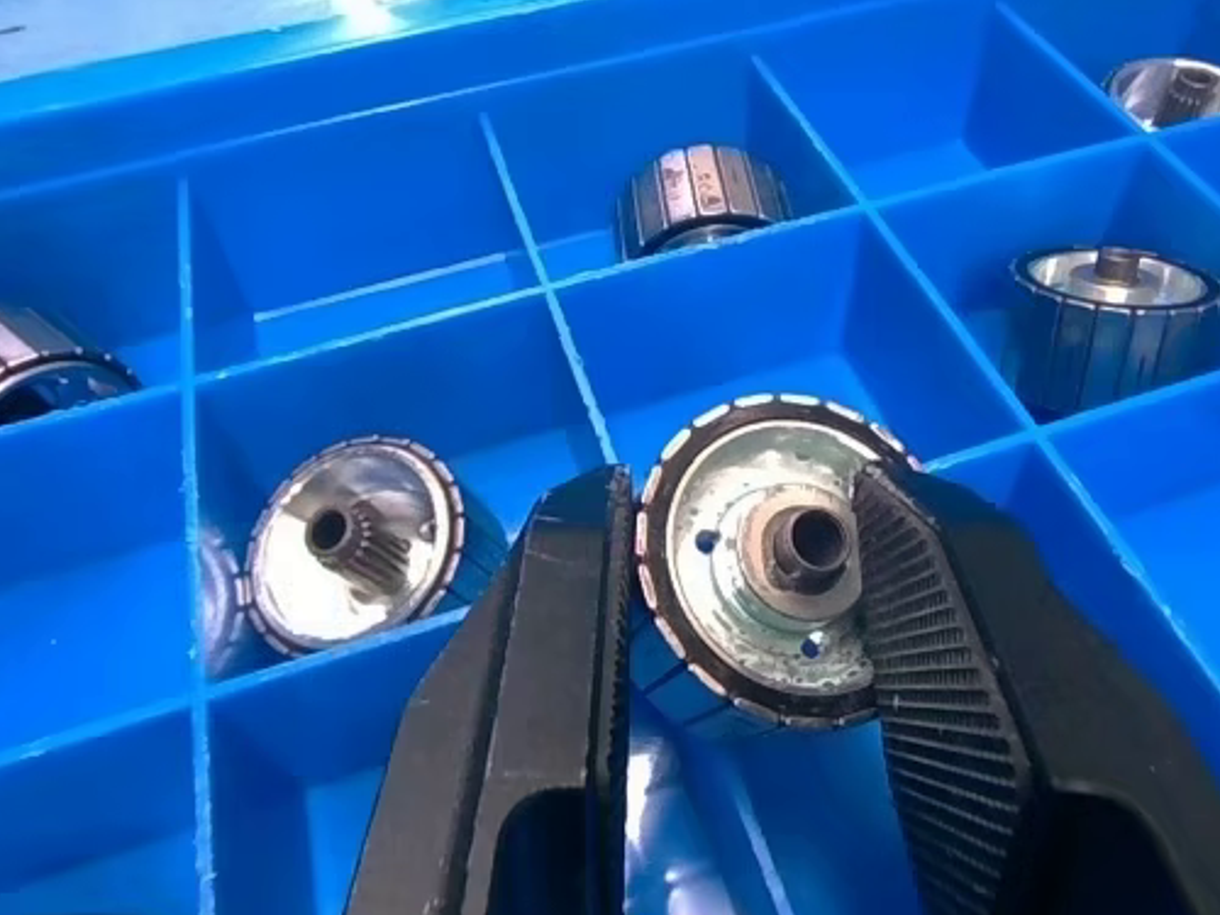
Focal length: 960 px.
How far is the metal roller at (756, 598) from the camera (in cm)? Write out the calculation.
True span ~ 3.8 cm
Endpoints: (738, 736), (784, 395)
Apparent span = sqrt((784 - 738)**2 + (736 - 395)**2) = 344 px
Distance = focal length * true span / apparent span = 960 * 3.8 / 344 = 10.6 cm
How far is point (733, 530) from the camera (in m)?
0.10
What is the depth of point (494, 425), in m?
0.16
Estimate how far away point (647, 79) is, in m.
0.18
